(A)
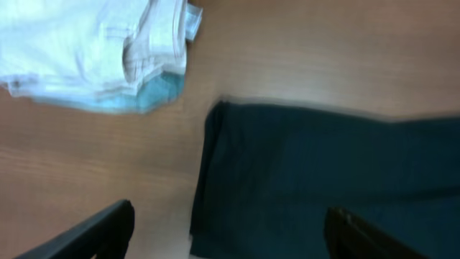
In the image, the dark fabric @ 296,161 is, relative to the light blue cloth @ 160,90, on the right.
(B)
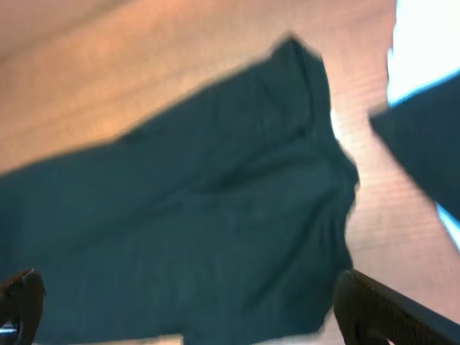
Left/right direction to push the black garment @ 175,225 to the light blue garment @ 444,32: right.
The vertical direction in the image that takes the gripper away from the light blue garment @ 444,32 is down.
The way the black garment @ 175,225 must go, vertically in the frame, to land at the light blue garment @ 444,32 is up.
